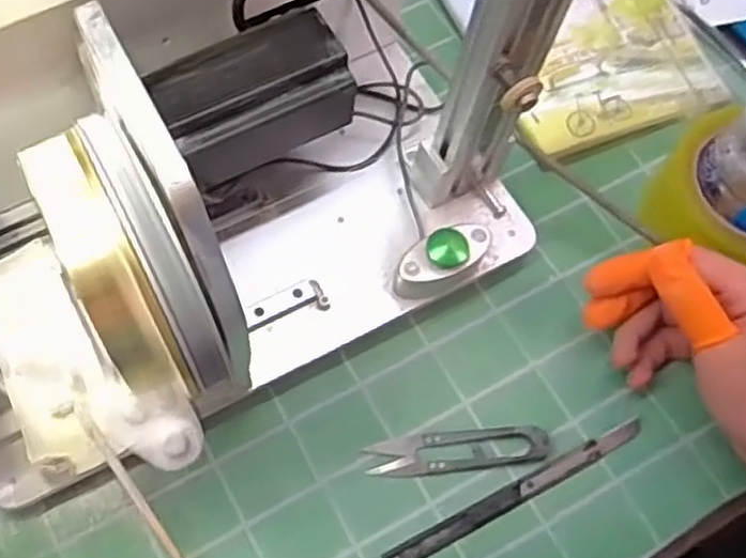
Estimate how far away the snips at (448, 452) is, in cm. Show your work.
Edge pixels: (367, 458), (551, 438)
Physical size ≈ 10.4 cm
Apparent size = √((551 - 367)² + (458 - 438)²) = 185 px
Focal length ≈ 760 px
Distance = focal length · physical size / apparent size = 760 · 10.4 / 185 = 42.7 cm
